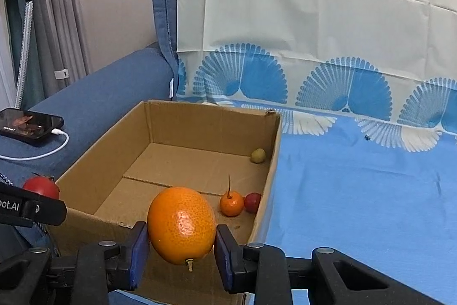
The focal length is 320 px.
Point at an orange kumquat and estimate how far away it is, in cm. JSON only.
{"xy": [181, 230], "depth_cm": 12.9}
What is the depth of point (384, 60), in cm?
67.5
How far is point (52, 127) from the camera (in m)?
0.48
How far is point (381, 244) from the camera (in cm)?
42.0
